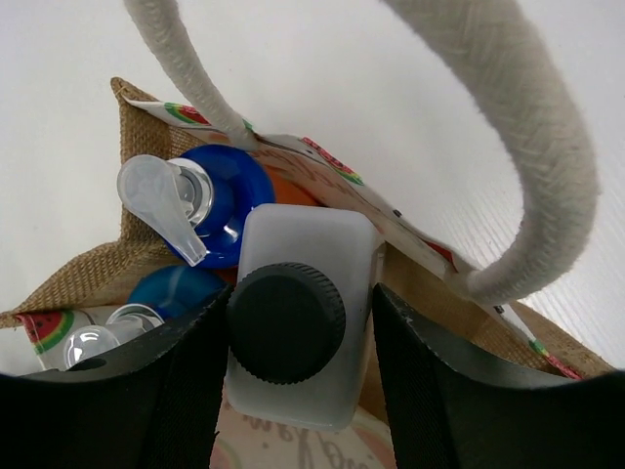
Q1. What's the end-to-end length of the white bottle?
A1. roughly 7.5cm

Q2. Which is at less depth: the white bottle or the canvas bag?
A2. the white bottle

Q3. How far is it from the canvas bag at (101, 277) over to the white bottle at (311, 259)?
A3. roughly 10.5cm

